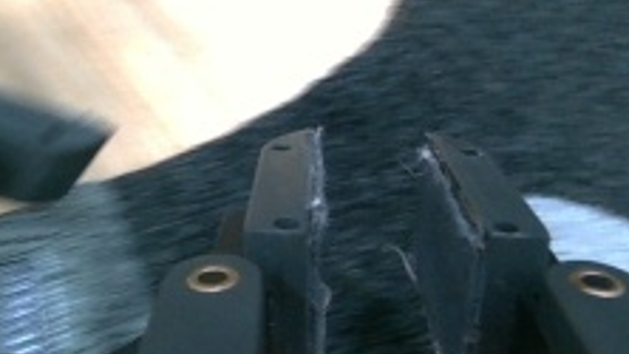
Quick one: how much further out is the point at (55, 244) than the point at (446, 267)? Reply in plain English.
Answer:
Depth difference is 7.3 cm.
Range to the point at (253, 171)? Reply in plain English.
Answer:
Looks like 17.5 cm.
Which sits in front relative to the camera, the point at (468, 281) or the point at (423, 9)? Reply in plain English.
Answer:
The closer one is the point at (468, 281).
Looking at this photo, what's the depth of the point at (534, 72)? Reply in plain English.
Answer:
18.9 cm from the camera.
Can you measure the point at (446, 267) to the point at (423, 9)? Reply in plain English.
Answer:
They're about 13.4 cm apart.
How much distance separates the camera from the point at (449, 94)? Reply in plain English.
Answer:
Looks like 18.6 cm.
